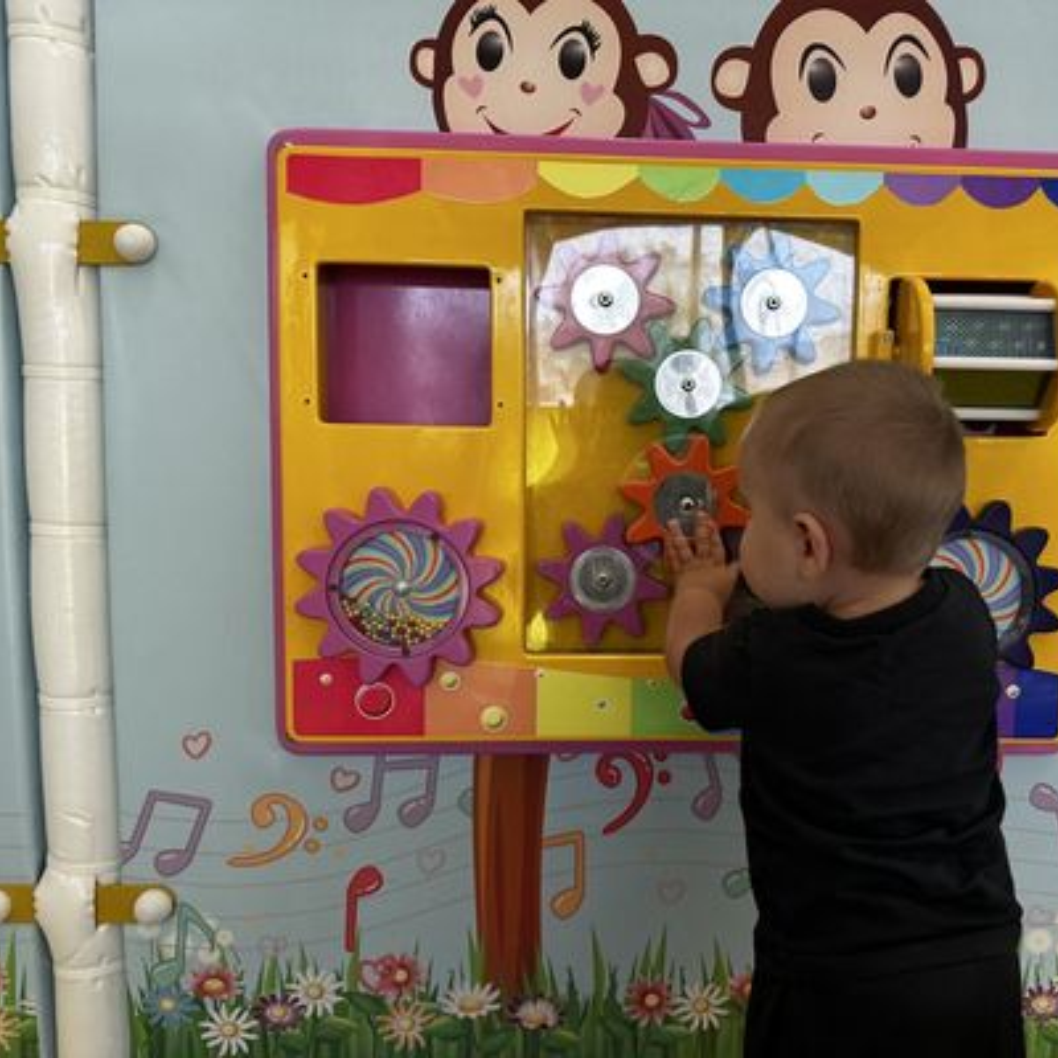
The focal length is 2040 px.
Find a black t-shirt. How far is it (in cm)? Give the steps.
Position in the image: (866, 781)
Edge pixels: (834, 617), (903, 966)
Apparent size = sqrt((903 - 834)^2 + (966 - 617)^2) = 356 px
Actual size ≈ 34.4 cm
Depth = focal length * actual size / apparent size = 2040 * 34.4 / 356 = 197.1 cm
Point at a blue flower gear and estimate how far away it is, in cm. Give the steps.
Position in the image: (773, 302)
Edge pixels: (768, 231), (771, 368)
Apparent size = sqrt((771 - 768)^2 + (368 - 231)^2) = 137 px
Actual size ≈ 14.8 cm
Depth = focal length * actual size / apparent size = 2040 * 14.8 / 137 = 220.4 cm
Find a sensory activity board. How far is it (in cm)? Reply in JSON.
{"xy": [636, 411], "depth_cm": 218.9}
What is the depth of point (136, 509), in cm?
220.9
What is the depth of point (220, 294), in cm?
218.8
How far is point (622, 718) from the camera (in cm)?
222.3
